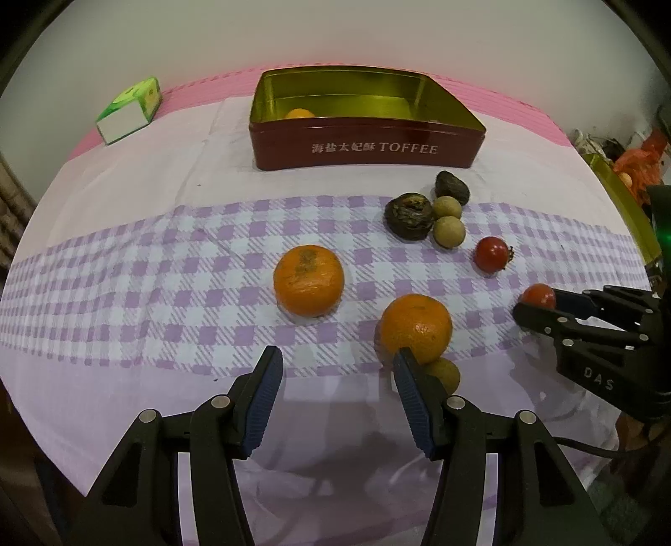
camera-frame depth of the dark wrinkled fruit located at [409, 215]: 17.5 cm
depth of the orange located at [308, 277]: 13.7 cm
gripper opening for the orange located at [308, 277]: 3.9 cm
